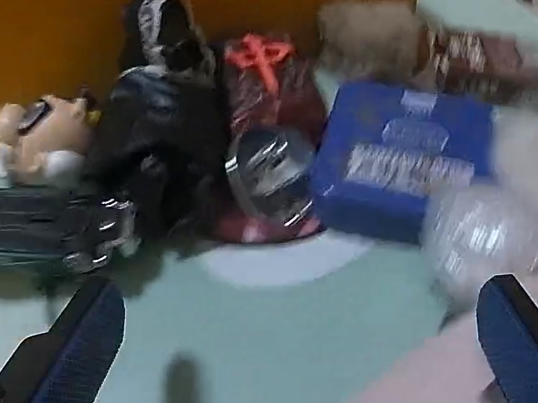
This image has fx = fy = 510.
For a 10 cm opening, is the blue case narrow enough? yes
The blue case — depth? Along the camera's viewing axis, the blue case is 18.5 cm out.
What's the depth to the small toy figurine seen at (43, 143)? The small toy figurine seen at (43, 143) appears at a camera distance of 16.9 cm.
